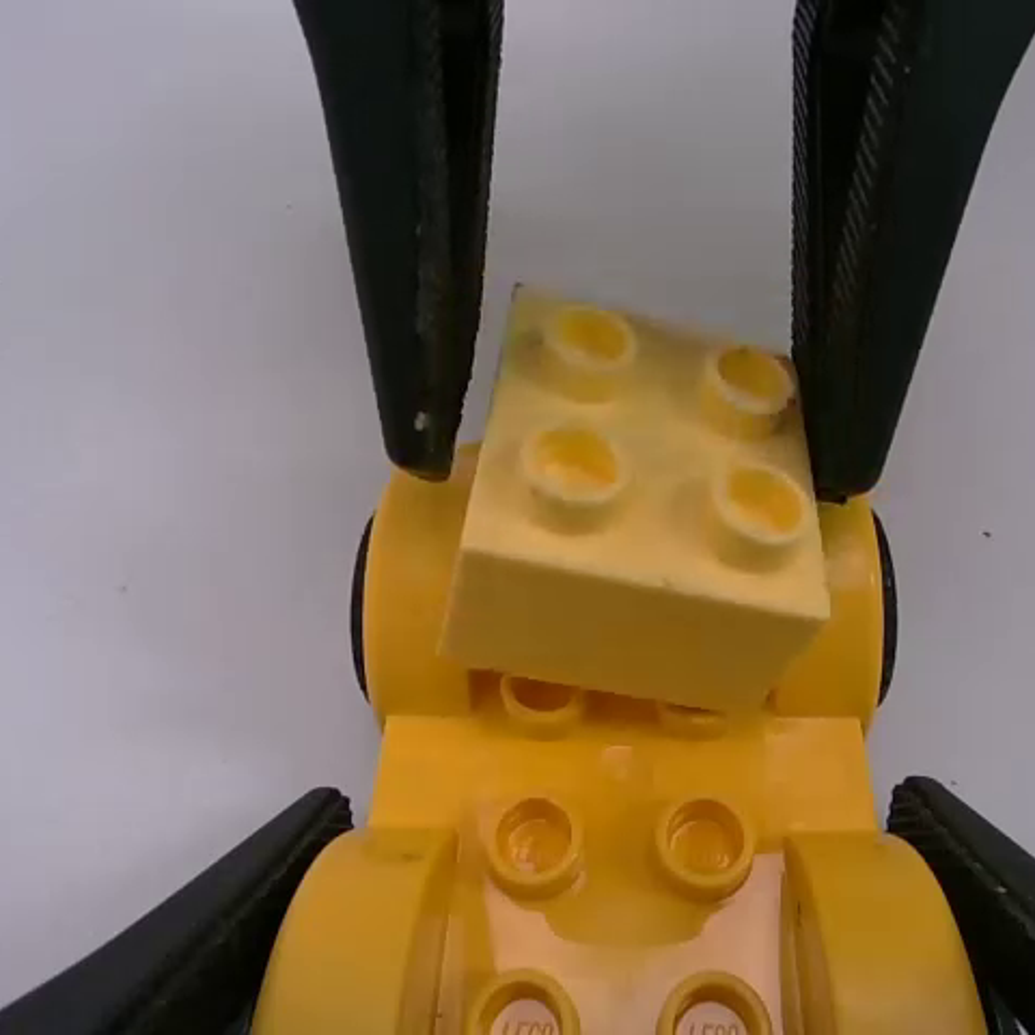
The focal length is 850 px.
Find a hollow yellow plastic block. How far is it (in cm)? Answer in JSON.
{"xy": [643, 544], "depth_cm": 7.3}
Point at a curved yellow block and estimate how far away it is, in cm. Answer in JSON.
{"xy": [872, 954], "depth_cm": 6.8}
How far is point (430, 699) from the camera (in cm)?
9.0
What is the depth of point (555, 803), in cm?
8.2
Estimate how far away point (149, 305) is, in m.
0.166
